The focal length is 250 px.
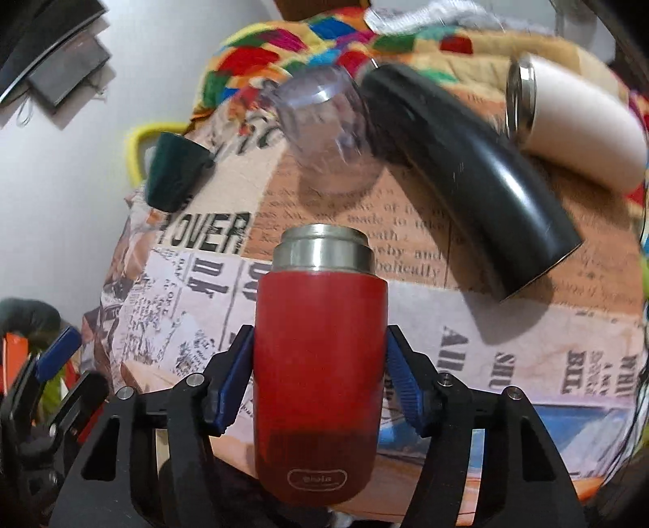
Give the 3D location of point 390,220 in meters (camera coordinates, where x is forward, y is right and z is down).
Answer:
(0.165, 0.051, -0.033)

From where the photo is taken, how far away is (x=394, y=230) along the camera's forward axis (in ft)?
0.532

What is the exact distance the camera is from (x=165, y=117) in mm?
1029

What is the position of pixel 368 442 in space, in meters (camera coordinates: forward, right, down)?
(0.085, 0.022, 0.073)

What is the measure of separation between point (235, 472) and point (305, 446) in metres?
0.121

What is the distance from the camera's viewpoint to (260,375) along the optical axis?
9.4 cm

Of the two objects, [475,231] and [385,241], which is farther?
[385,241]

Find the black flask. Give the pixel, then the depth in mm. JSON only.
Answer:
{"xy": [467, 171], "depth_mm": 101}

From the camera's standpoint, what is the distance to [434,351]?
127 mm

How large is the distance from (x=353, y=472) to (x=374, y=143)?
204 millimetres

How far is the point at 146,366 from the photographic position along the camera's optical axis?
20.5cm

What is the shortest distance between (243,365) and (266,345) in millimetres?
13

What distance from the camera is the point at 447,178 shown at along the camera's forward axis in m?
0.114

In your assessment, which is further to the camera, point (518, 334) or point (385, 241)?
point (385, 241)

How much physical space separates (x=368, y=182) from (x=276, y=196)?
8.1 centimetres

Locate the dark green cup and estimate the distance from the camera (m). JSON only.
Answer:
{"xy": [175, 179], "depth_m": 0.242}

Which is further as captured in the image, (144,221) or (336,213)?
(144,221)

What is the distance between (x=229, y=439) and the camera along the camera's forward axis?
14.8 centimetres

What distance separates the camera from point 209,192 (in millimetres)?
260

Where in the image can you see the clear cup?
(325, 134)

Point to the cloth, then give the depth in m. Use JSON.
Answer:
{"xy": [446, 325], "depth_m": 0.129}
